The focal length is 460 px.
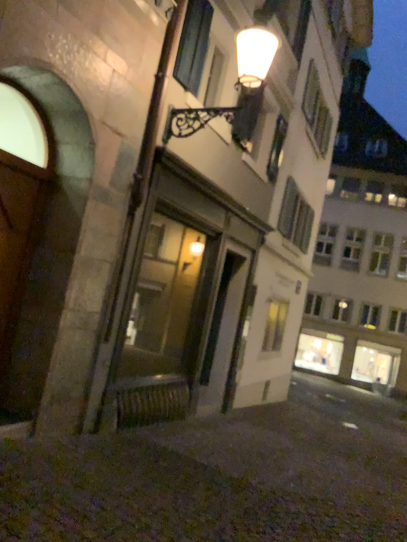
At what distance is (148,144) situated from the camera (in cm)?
491

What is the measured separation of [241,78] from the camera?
15.9 feet

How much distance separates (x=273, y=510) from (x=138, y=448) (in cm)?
143

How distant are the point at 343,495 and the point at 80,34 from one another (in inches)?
199

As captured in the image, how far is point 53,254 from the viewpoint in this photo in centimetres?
435

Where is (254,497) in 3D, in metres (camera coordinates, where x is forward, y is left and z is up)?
(4.12, -0.47, -2.10)

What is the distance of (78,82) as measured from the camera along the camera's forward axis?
396 centimetres

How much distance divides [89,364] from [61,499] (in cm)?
173

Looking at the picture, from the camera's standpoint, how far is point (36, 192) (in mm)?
4336

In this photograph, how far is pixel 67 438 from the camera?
423 cm

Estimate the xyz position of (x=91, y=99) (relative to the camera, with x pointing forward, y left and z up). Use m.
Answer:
(4.15, 1.02, 1.51)

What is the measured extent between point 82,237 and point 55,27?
177 centimetres

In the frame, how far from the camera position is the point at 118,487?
3.49 m

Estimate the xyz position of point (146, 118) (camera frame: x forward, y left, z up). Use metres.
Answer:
(4.84, 0.60, 1.56)

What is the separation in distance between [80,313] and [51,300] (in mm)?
316

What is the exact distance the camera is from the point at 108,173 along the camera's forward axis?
4527mm

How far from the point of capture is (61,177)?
4418mm

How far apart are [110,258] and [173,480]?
7.24 feet
